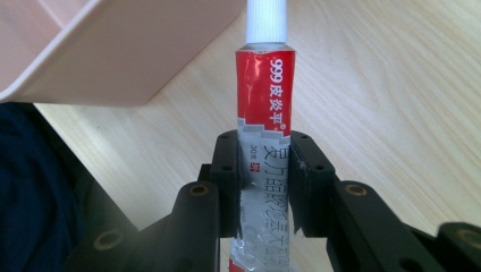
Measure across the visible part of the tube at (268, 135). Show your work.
Real span ≈ 1.9 cm
Edges: (238, 135), (289, 136)
Apparent span = √((289 - 238)² + (136 - 135)²) = 51 px
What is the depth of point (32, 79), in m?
0.105
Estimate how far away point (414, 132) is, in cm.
20.4
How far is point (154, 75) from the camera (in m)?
0.193
